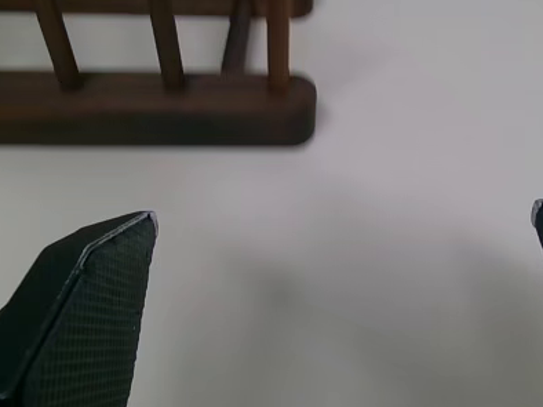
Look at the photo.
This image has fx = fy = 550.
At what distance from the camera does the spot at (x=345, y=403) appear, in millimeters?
Close to 132 mm.

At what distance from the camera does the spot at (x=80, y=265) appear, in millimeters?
Close to 74 mm.

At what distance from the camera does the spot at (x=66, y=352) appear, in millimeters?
Close to 68 mm.

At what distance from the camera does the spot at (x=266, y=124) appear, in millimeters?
Close to 189 mm.

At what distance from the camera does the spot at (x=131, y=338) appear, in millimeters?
Close to 91 mm.

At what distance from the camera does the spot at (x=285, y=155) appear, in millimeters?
Close to 193 mm.

